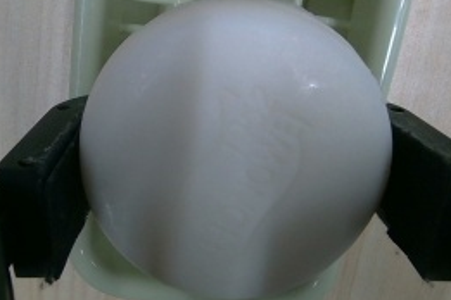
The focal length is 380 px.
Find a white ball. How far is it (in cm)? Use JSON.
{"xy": [235, 135], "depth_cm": 6.8}
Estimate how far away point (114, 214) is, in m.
0.077
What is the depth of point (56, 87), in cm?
13.8
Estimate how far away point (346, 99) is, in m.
0.068
